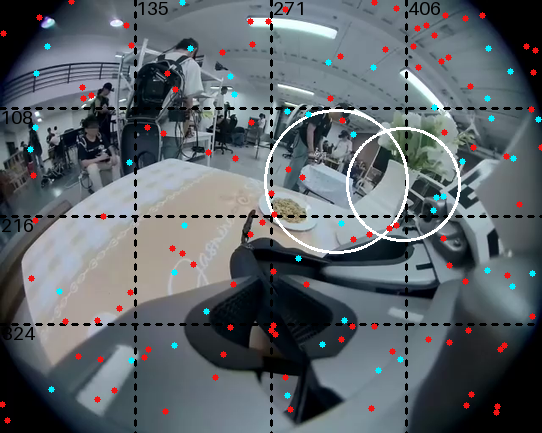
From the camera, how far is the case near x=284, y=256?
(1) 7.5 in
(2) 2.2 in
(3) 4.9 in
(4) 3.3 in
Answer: 3
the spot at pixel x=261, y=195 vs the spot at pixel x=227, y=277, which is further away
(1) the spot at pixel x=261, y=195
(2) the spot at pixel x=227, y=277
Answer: 1
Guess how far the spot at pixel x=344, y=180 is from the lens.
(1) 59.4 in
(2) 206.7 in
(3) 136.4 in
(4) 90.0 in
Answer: 1
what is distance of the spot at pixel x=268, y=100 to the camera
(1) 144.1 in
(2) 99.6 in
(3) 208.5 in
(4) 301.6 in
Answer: 1
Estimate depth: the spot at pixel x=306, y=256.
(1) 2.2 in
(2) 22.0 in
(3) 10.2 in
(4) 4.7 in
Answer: 4
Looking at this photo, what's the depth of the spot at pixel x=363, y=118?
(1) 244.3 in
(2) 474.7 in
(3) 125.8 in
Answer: 3
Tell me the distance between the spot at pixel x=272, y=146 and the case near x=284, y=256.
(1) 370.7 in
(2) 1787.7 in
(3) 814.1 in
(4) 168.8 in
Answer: 4
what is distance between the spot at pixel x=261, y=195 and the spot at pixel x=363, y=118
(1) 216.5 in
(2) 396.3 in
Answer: 1
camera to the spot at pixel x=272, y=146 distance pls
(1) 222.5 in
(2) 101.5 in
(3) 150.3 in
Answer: 3
